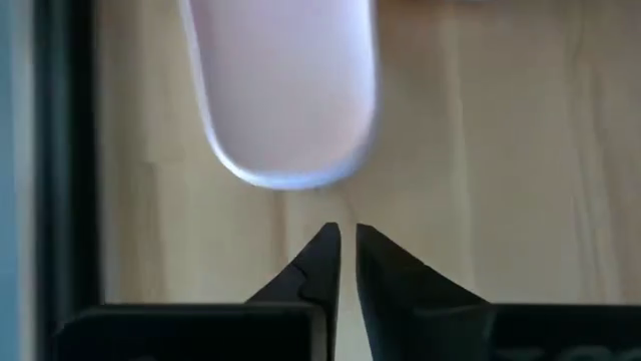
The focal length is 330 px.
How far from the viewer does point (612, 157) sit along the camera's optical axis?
144 mm

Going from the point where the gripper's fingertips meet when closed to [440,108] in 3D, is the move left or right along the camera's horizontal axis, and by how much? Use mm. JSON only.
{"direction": "right", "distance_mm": 44}

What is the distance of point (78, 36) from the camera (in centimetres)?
16.4

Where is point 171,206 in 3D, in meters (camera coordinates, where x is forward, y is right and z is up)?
(0.161, -0.075, -0.011)

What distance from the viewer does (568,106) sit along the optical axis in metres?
0.146

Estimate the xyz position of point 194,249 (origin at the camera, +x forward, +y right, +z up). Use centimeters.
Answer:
(16.0, -6.3, -3.2)

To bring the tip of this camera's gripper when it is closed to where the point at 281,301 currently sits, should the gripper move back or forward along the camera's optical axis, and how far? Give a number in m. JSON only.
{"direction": "back", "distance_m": 0.052}

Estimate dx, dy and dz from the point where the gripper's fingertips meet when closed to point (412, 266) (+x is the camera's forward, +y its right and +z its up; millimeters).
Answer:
(-36, 10, 0)

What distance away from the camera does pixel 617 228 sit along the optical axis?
0.144 metres

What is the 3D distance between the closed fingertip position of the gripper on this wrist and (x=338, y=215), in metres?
0.045

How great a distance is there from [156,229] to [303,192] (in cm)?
7.6

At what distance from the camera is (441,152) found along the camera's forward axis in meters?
0.150

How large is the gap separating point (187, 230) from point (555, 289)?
175 millimetres

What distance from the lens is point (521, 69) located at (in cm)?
14.8

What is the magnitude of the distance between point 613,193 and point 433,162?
0.080m

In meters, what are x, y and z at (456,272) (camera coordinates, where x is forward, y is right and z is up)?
(0.149, 0.062, -0.041)

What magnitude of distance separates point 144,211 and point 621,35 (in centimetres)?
23.8

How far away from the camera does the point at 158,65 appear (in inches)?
6.38

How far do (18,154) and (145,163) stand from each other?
63 mm

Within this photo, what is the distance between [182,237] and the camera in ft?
0.526

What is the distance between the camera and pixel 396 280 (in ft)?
0.221

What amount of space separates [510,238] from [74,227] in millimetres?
210
